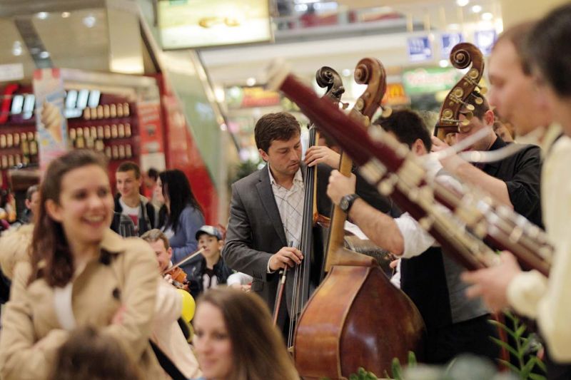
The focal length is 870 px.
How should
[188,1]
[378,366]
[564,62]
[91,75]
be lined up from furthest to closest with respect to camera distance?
[91,75] → [188,1] → [378,366] → [564,62]

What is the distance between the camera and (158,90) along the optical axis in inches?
468

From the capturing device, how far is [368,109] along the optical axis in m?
3.19

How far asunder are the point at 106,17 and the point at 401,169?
984 centimetres

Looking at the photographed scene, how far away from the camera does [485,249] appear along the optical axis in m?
2.13

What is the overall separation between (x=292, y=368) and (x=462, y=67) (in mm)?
1394

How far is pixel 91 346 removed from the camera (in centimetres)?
218

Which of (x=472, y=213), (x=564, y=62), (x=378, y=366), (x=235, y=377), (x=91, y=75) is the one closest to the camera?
(x=564, y=62)

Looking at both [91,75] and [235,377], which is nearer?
[235,377]

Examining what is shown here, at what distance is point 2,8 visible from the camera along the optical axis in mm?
11617

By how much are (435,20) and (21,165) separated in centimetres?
699

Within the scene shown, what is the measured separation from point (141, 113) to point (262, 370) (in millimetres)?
9768

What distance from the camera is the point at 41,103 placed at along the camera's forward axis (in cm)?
1000

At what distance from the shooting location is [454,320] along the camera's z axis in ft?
10.2

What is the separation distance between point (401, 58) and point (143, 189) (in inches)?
460

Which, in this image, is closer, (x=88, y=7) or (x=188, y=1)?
(x=188, y=1)

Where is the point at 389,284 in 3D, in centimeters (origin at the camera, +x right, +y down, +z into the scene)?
(37, 34, 313)

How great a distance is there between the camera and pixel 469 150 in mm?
3754

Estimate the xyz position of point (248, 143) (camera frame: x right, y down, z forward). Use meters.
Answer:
(-1.08, -1.33, 24.94)

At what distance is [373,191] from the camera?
4266 mm

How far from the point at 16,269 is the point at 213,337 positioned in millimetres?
640

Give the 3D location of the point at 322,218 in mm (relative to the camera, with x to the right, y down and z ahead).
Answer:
(175, 134, 4059)

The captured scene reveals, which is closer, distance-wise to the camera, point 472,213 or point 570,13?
point 570,13
